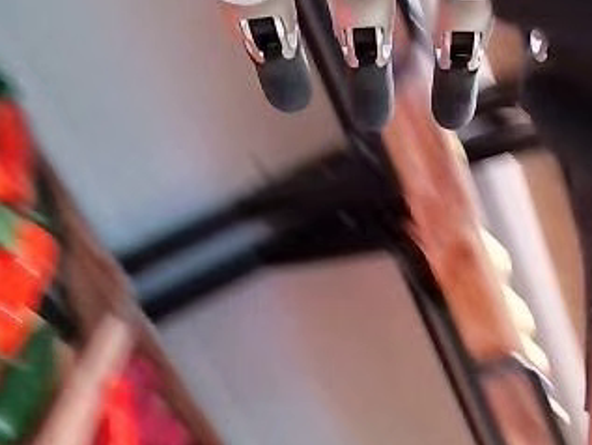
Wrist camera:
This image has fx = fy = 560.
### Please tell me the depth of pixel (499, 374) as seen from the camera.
Looks like 18.4 inches.

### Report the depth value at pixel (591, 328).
Estimated at 3.4 inches.

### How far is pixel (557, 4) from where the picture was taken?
Depth: 2.3 inches.

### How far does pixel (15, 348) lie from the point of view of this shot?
I'd say 15.8 inches.

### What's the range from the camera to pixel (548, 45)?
About 2.6 inches from the camera.

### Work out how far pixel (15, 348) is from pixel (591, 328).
approx 15.4 inches

